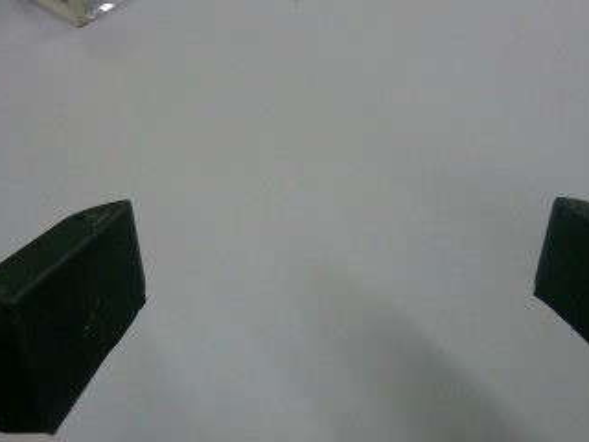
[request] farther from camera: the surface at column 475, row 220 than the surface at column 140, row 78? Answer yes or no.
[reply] no
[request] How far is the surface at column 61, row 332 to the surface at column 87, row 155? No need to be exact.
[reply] about 0.22 metres
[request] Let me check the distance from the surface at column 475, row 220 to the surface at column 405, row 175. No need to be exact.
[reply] about 0.04 metres
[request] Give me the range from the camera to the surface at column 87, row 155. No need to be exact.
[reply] about 0.25 metres
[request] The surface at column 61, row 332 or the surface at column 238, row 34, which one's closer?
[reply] the surface at column 61, row 332
